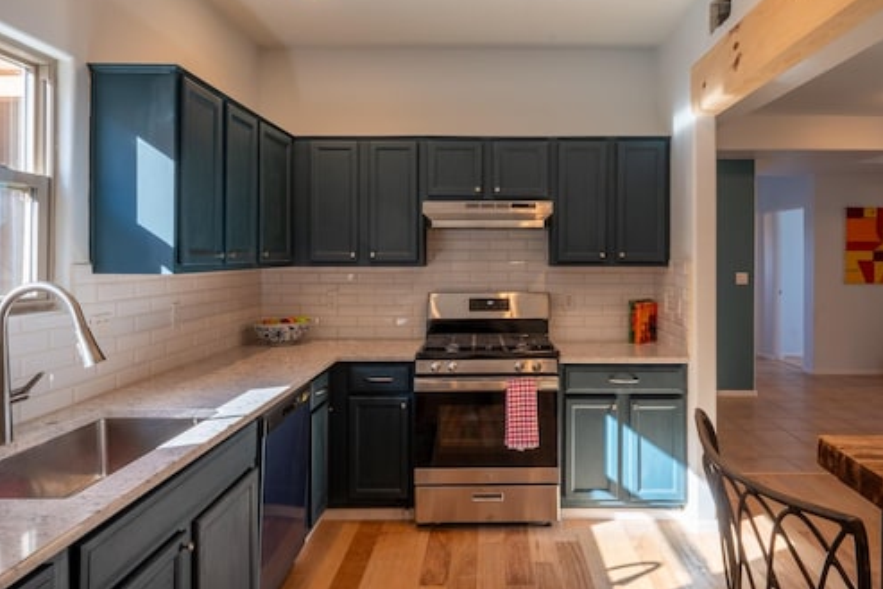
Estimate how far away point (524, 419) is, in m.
3.04
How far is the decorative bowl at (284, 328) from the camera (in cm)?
350.2
